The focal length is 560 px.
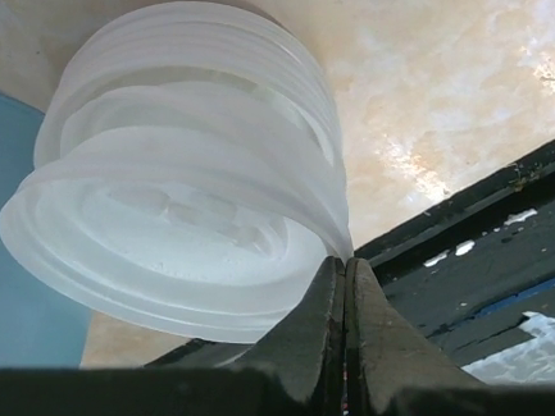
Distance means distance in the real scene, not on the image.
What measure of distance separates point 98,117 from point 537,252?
223 millimetres

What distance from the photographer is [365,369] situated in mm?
75

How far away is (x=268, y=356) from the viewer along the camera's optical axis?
0.272 feet

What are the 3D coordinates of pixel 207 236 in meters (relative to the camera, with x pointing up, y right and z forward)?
(-0.008, -0.019, 0.159)

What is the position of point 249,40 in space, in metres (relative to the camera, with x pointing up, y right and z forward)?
(0.051, -0.008, 0.169)

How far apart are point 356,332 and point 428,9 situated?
0.12 metres

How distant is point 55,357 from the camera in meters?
0.19

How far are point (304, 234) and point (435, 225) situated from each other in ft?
0.43

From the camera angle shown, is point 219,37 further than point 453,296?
No

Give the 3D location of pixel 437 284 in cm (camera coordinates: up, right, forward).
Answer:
(-4.2, 8.7, 29.4)

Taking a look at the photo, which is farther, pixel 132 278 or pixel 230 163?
pixel 132 278

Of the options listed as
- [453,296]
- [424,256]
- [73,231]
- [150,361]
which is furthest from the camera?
[150,361]

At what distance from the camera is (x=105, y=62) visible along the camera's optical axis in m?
0.15

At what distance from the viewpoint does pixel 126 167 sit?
5.42 inches

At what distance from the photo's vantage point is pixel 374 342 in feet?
0.28

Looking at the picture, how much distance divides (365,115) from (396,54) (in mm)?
29

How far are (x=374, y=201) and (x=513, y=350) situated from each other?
174 mm

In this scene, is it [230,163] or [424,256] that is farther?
[424,256]

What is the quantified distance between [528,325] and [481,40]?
0.675 feet

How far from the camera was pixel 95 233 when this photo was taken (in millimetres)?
160

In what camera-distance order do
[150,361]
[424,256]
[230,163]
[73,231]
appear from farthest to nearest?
[150,361] > [424,256] > [73,231] > [230,163]

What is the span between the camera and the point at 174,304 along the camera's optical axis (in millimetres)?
169

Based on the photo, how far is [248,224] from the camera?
0.506 feet
